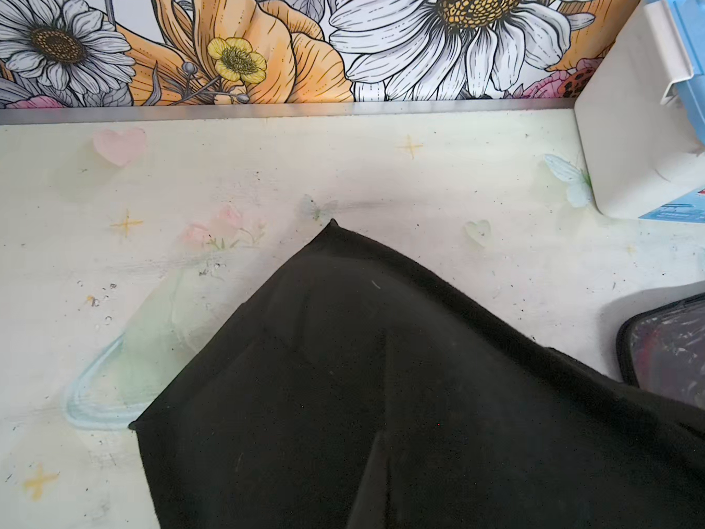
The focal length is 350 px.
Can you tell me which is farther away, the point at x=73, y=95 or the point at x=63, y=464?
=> The point at x=73, y=95
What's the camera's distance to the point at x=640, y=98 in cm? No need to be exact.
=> About 35 centimeters
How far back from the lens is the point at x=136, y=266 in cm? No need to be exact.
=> About 39 centimeters
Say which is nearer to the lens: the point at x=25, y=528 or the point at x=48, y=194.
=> The point at x=25, y=528
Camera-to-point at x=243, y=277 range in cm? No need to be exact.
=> About 39 centimeters
